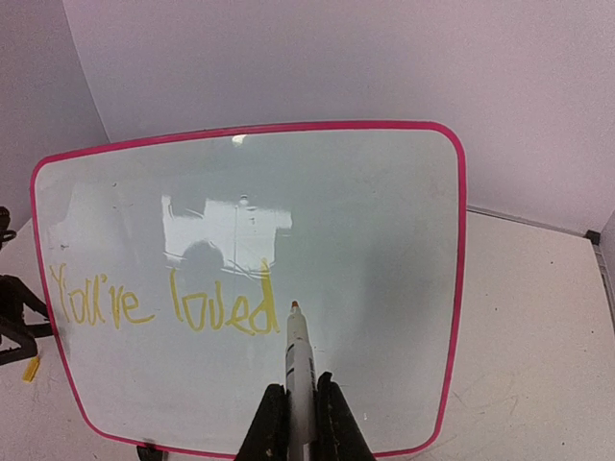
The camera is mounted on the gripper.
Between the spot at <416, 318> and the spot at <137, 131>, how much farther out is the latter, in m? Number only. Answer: 0.494
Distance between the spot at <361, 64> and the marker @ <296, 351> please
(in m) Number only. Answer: 0.451
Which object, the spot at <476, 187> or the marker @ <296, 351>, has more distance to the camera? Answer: spot at <476, 187>
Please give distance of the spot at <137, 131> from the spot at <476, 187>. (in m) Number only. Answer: 0.759
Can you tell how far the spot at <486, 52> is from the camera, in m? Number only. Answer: 0.357
